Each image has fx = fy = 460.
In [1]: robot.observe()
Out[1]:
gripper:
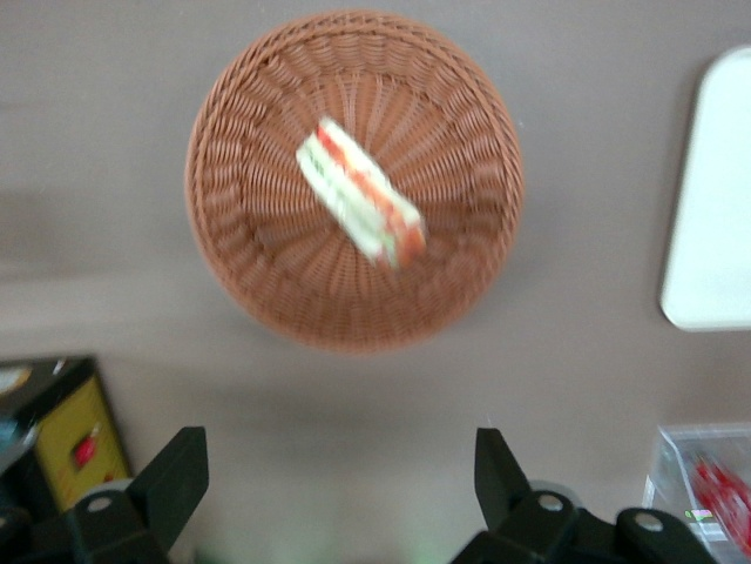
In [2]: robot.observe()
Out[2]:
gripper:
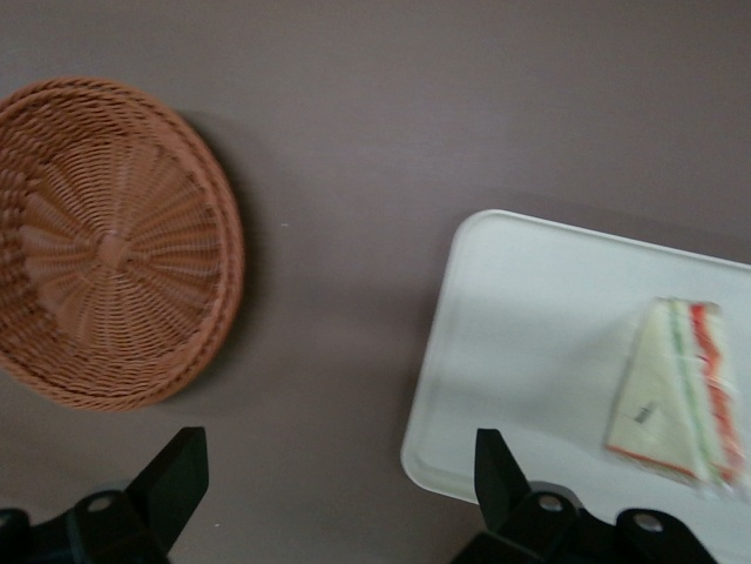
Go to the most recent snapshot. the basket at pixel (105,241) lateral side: left
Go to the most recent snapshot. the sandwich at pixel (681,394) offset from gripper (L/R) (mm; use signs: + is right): +266
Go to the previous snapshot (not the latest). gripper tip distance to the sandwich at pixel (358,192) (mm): 228
